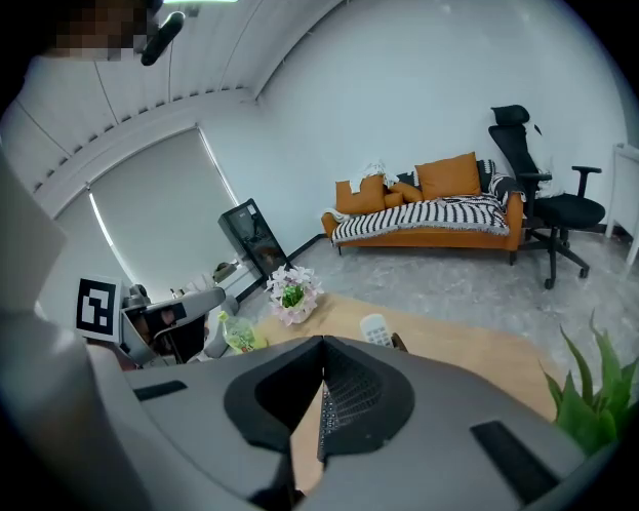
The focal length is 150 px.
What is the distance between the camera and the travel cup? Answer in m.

This photo doesn't show any travel cup.

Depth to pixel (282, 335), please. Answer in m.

About 0.535 meters

